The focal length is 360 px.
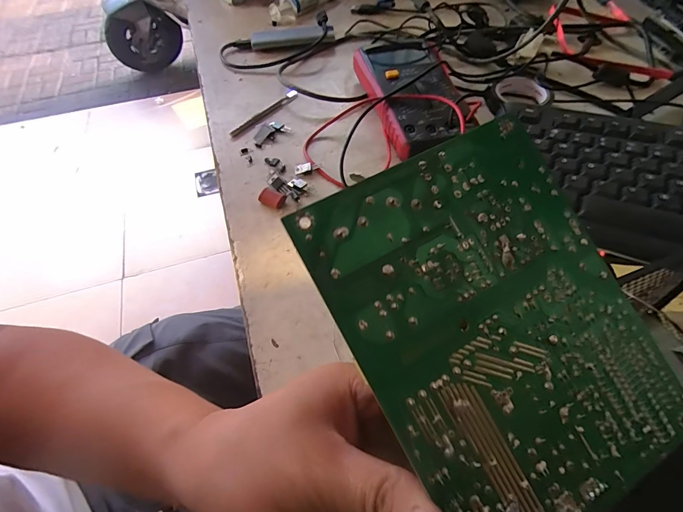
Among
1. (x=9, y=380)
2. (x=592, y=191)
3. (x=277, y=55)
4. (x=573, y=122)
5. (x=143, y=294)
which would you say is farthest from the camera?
(x=143, y=294)

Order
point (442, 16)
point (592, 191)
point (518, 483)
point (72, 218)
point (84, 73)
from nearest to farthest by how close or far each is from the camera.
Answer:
point (518, 483), point (592, 191), point (442, 16), point (72, 218), point (84, 73)

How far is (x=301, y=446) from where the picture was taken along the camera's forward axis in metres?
0.14

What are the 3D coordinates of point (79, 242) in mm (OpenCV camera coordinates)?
(-1101, -56, 1505)

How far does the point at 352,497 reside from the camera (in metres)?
0.13

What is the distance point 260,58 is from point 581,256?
0.41 m

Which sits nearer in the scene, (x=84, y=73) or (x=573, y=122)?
(x=573, y=122)

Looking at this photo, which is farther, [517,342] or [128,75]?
[128,75]

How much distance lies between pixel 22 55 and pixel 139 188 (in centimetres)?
83.3

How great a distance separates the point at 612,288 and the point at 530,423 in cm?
6.5

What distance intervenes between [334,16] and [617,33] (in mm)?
372

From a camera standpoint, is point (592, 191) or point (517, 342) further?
point (592, 191)

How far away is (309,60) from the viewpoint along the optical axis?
1.403 feet

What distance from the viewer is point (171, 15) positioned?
134.8 centimetres

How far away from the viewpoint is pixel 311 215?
0.408 feet

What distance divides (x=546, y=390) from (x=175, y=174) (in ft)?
4.93

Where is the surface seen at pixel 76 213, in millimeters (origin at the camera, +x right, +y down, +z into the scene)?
(-1078, -174, 1460)

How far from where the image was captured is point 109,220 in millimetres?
1488

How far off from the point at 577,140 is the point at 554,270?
21.9 centimetres

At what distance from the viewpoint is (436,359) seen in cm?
12.4

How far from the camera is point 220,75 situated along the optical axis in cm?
40.5

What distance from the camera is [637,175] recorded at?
26.6 cm

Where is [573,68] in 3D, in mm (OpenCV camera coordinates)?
(267, -217, 414)
